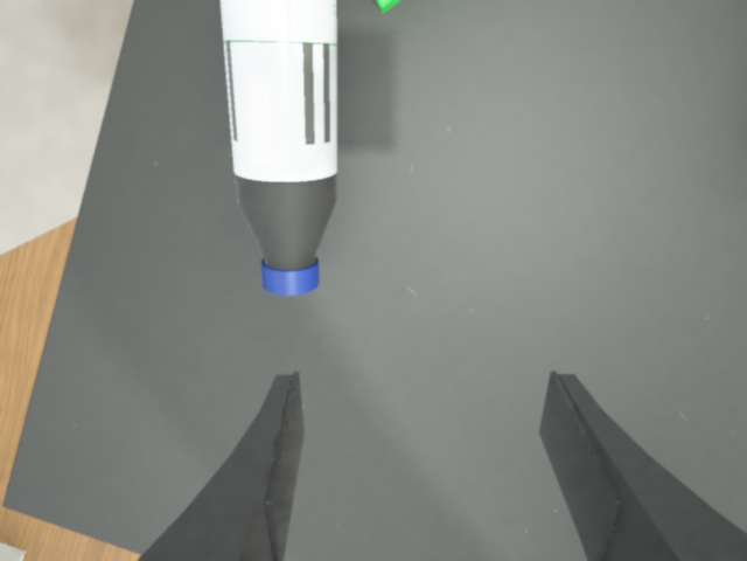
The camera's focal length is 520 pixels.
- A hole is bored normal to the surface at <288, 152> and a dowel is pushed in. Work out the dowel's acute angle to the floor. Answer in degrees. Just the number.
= 76
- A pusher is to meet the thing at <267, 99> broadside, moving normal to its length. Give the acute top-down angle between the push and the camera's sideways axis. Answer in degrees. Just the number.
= 3
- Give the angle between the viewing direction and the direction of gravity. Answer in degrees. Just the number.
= 23
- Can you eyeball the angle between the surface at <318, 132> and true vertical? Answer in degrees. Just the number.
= 42
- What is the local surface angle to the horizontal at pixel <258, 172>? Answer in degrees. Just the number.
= 19
